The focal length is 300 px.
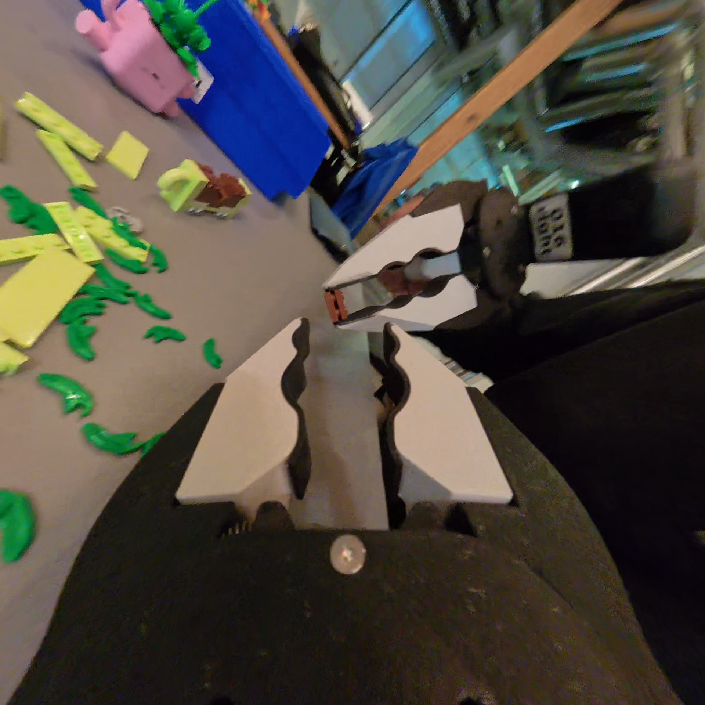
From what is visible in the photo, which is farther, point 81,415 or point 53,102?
point 53,102

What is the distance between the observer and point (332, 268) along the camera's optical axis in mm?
445

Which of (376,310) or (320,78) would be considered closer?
(376,310)

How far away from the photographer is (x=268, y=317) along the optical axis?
236mm

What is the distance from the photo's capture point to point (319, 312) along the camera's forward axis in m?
0.32

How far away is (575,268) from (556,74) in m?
2.02

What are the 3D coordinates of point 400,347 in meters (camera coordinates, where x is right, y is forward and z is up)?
(0.018, 0.113, 0.002)

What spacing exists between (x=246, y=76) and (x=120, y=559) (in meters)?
0.40

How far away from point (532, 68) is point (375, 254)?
3100 mm

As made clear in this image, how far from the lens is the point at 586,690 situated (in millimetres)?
38

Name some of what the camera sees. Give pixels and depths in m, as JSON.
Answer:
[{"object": "half-built lime-brown model", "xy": [204, 194], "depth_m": 0.215}]

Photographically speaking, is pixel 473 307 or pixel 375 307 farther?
pixel 473 307

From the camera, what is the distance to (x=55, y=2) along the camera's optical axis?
0.756 feet

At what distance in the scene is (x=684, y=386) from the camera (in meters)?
0.21

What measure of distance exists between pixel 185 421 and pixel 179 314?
0.352 feet

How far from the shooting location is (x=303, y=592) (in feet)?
0.15

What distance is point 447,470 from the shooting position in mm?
68

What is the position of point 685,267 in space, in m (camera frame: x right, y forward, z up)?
(2.632, 2.336, 0.674)
